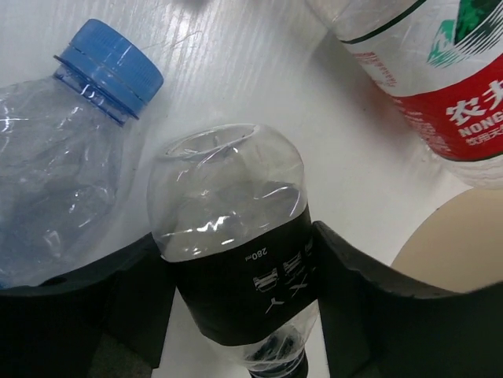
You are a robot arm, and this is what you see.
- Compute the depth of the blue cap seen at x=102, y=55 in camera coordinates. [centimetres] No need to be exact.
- 10 cm
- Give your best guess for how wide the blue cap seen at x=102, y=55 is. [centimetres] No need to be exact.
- 2 cm
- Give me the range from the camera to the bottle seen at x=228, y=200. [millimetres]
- 110 mm
